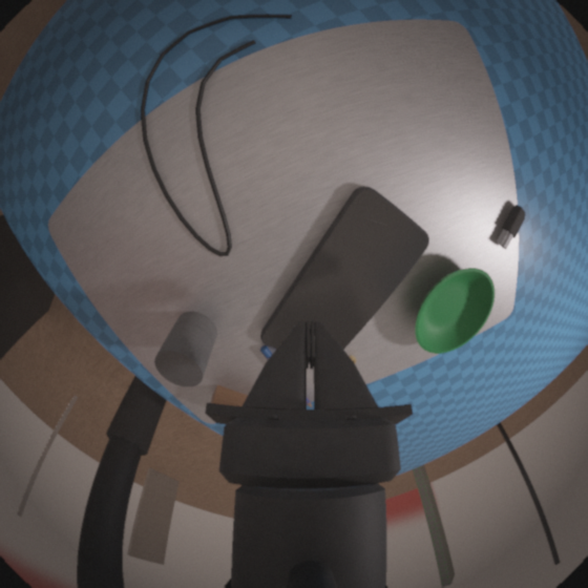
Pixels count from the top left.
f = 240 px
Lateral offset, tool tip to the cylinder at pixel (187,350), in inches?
3.4 to the left
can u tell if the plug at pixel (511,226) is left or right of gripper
right
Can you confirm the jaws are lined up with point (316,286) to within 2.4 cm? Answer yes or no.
Yes.
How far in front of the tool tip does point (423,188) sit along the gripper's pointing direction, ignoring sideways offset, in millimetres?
80
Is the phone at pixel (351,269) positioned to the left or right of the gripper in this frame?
right
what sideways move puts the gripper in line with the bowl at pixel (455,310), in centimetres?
14.8 to the right
